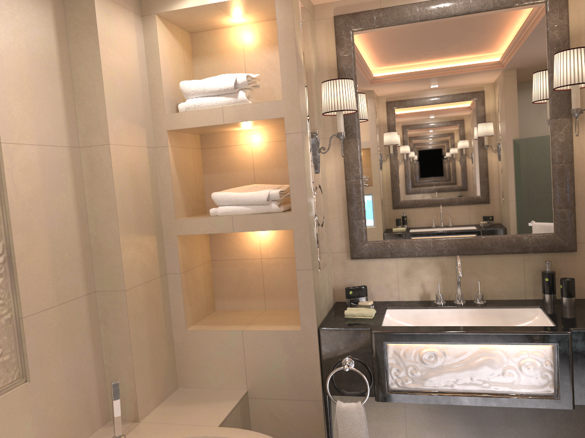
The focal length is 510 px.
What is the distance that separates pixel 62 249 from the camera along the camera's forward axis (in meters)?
2.07

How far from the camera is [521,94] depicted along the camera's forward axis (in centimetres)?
251

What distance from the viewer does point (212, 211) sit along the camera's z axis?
2.56 metres

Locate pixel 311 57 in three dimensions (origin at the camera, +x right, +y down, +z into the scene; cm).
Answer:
(10, -83, 259)

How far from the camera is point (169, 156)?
2.51 m

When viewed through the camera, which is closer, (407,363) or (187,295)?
(407,363)

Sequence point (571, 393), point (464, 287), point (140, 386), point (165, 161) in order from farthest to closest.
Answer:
point (464, 287)
point (165, 161)
point (140, 386)
point (571, 393)

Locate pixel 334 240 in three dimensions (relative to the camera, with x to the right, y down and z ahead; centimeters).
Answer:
(24, 12, 284)

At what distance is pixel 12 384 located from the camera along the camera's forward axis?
181 cm

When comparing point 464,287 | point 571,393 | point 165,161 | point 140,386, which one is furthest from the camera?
point 464,287

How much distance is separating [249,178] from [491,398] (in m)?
1.61

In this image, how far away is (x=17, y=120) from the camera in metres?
1.88

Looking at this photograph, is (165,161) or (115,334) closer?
(115,334)

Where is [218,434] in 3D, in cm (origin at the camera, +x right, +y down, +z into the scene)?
(-31, 89, 210)

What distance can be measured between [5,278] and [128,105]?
0.93 meters

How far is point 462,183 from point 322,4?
122 centimetres

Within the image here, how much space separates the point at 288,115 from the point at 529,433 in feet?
6.63

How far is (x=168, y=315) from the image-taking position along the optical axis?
101 inches

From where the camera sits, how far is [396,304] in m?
2.72

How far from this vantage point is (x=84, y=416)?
2.14m

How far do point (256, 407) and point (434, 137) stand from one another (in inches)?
64.9

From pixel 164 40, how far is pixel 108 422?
1.84 metres

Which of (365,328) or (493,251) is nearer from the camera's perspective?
(365,328)
